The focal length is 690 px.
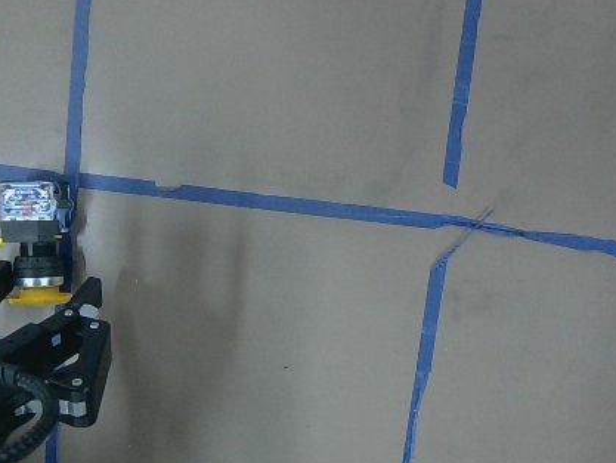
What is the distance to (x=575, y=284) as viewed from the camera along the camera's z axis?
1.441 feet

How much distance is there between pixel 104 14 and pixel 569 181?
1.026 feet

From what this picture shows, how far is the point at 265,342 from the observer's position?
45.1 cm

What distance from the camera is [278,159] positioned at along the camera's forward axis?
1.456ft

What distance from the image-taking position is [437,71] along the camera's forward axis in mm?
436

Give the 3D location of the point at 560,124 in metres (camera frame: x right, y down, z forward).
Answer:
(0.161, -0.068, 0.434)

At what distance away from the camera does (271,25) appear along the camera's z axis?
0.44 m

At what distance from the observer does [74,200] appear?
452mm

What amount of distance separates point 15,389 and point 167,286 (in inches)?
5.52

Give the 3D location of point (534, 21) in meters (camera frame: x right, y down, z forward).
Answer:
(0.142, -0.131, 0.431)

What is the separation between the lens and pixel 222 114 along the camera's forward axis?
44.4cm

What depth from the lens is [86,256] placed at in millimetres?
454

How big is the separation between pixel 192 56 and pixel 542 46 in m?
0.22

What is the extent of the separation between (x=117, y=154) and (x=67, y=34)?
80mm

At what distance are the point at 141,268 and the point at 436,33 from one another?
0.24 metres

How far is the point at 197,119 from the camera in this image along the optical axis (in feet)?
1.46

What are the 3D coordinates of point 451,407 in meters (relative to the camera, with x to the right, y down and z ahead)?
(0.095, 0.117, 0.448)
